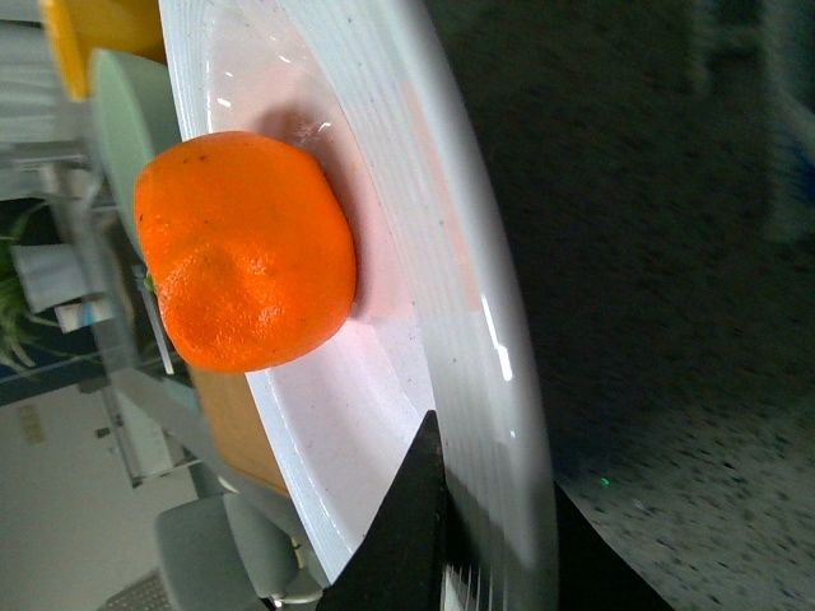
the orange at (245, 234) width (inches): 2.1
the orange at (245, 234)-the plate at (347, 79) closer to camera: plate
